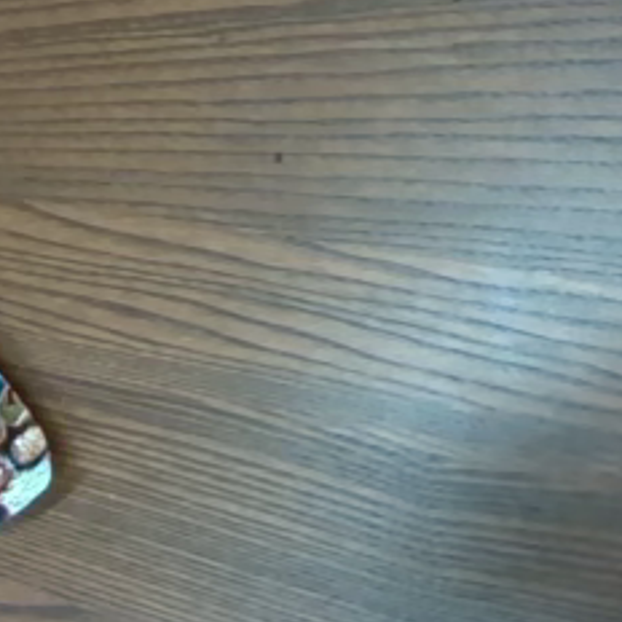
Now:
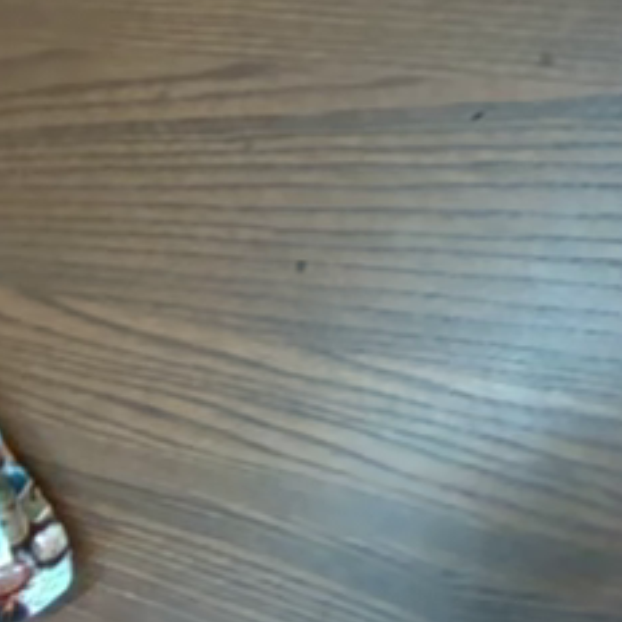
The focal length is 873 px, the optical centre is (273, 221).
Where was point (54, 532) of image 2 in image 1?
[33, 434]
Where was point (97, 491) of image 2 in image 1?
[76, 394]
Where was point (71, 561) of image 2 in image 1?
[50, 463]
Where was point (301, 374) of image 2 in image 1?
[281, 266]
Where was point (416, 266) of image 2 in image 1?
[397, 152]
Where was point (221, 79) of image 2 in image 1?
out of view
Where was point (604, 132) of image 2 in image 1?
[587, 8]
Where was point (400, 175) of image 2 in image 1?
[379, 61]
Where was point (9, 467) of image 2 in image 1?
out of view
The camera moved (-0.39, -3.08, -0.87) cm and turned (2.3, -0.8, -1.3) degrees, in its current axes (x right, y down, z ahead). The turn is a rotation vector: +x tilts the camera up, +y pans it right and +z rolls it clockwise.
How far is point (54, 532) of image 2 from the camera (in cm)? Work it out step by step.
Same point in image 1: (33, 434)
Lens distortion: small
With the camera's turn undone = (33, 434) rotated by (-2.3, 0.8, 1.3) degrees = (38, 465)
Disparity in y = 465 - 532 = -67 px
Pixels from centre = 465 - 221 = 244 px
Depth = (focal length · move down - pixels from centre · move ahead) / disparity = (873 · (-3.08) - 244 · (-0.87)) / (-67) = (-2688.84 - (-212.28)) / (-67) = -2476.56 / (-67) = 37.0 cm
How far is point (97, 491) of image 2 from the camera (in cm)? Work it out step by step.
Same point in image 1: (76, 394)
Lens distortion: small
With the camera's turn undone = (76, 394) rotated by (-2.3, 0.8, 1.3) degrees = (83, 426)
Disparity in y = 426 - 491 = -65 px
Pixels from centre = 426 - 221 = 205 px
Depth = (focal length · move down - pixels from centre · move ahead) / disparity = (873 · (-3.08) - 205 · (-0.87)) / (-65) = (-2688.84 - (-178.35)) / (-65) = -2510.49 / (-65) = 38.6 cm
